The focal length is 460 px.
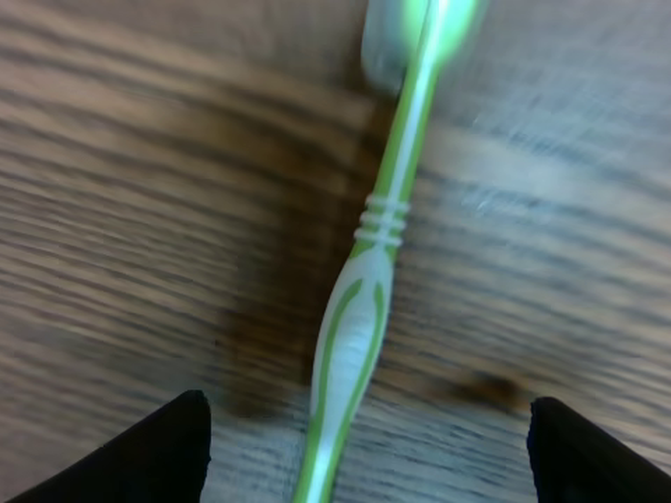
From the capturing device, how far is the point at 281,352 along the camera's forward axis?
10.7 cm

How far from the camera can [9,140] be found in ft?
0.36

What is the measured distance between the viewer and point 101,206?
0.354ft

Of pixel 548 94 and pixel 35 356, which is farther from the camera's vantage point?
pixel 35 356

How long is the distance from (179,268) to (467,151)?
0.07 m

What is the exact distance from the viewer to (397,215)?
3.35 inches

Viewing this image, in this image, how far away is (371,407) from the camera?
0.11 metres

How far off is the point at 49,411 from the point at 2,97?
2.93 inches

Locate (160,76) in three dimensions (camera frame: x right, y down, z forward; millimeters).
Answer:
(-38, -38, 102)

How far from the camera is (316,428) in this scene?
9.6 centimetres

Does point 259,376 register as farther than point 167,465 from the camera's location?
Yes

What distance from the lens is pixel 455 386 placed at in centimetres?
10.3

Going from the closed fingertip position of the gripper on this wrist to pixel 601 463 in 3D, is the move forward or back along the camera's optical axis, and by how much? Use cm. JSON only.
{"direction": "back", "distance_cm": 3.1}

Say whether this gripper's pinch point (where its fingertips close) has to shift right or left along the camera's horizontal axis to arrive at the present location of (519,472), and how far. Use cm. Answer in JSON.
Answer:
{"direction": "right", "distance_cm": 3.6}

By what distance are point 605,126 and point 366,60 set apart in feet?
0.17

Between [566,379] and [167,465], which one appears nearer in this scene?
[167,465]

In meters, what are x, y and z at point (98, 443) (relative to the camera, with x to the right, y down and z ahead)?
(-0.058, 0.047, 0.116)

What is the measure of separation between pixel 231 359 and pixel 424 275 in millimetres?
49

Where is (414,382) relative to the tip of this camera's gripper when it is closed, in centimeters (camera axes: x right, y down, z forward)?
(1.1, -0.4, 0.9)

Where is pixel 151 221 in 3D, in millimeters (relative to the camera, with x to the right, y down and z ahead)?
(-41, -7, 107)

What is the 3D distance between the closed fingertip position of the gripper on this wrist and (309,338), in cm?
2.2

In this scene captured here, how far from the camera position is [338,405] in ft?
0.31

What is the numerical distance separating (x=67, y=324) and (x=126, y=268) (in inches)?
0.81

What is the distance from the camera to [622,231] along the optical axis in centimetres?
9.3

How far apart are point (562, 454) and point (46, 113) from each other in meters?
0.13
